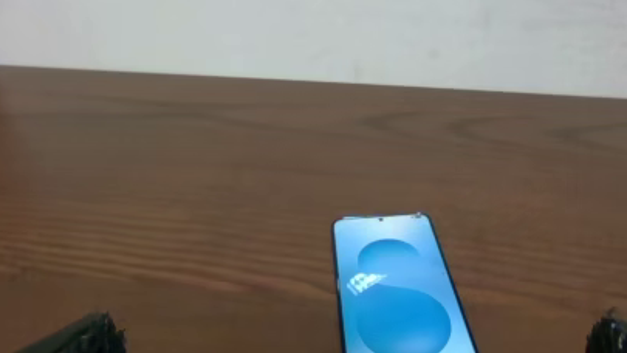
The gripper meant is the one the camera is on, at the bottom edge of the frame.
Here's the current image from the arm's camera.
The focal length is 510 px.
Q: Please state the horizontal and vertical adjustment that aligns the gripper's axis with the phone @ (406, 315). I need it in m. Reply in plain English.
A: Move 0.03m to the right and 0.14m down.
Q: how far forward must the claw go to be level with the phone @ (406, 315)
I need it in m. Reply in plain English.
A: Roughly 0.16m.
